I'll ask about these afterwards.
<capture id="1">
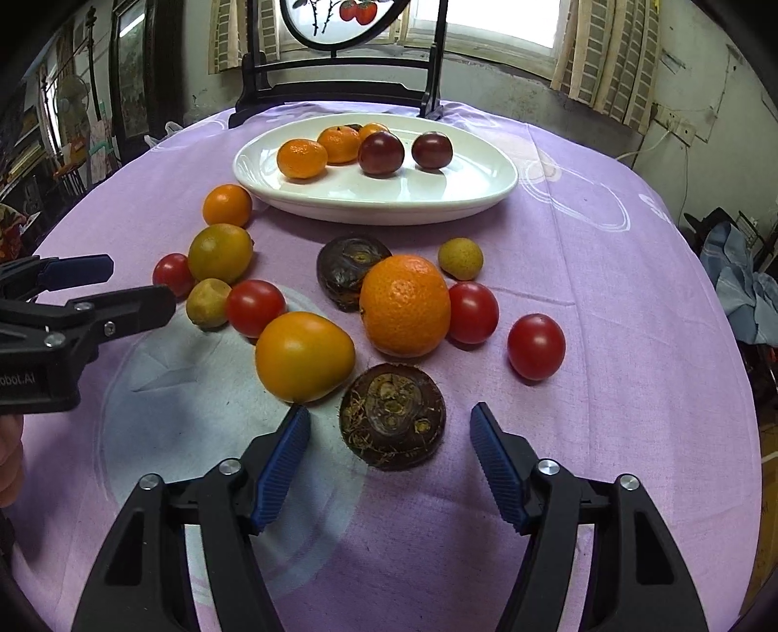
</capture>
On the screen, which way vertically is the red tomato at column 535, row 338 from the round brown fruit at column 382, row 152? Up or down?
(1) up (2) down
2
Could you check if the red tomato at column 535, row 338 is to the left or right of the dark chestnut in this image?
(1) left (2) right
2
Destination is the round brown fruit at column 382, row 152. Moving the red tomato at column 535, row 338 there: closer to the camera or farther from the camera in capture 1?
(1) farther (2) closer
1
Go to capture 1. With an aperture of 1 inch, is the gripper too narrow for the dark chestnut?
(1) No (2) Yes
2
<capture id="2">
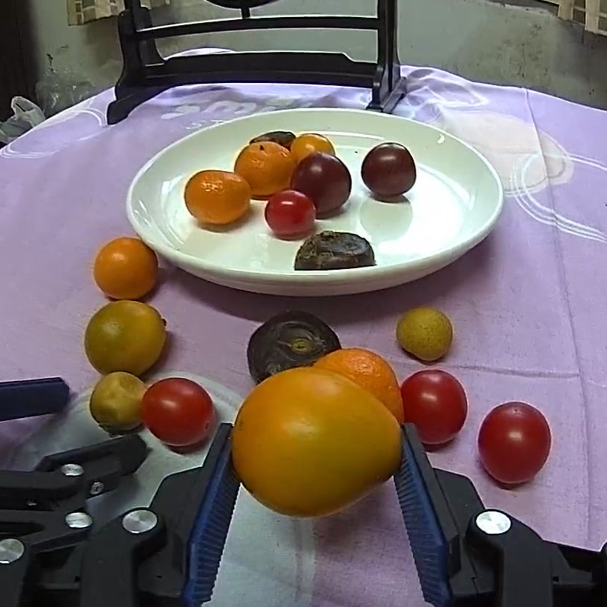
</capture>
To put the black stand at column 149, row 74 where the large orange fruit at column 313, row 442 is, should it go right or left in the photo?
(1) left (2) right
2
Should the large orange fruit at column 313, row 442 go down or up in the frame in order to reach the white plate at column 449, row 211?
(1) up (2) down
1
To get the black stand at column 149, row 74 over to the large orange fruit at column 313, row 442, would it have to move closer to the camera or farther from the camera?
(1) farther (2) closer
2
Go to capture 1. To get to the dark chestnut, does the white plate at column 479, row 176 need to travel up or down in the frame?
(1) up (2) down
2
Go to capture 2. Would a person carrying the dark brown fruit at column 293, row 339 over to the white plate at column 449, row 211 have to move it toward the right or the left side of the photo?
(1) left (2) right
2
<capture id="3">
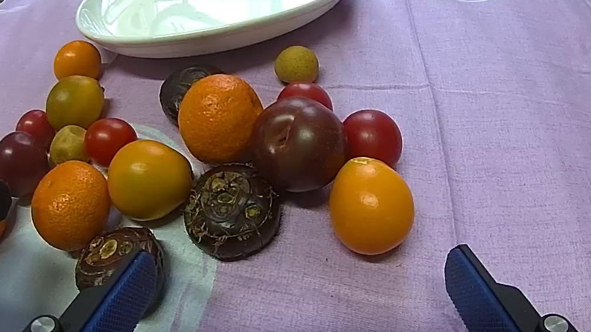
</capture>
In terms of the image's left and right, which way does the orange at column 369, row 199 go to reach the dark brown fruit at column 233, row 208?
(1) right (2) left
2
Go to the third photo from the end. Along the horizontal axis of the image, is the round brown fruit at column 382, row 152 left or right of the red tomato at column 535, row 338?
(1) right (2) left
2
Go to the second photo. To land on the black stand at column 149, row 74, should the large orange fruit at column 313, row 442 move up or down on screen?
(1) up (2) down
1
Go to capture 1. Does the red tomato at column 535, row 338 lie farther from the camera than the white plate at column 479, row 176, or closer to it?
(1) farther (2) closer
2
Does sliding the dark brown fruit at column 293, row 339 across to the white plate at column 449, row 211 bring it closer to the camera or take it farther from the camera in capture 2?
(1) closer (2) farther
2
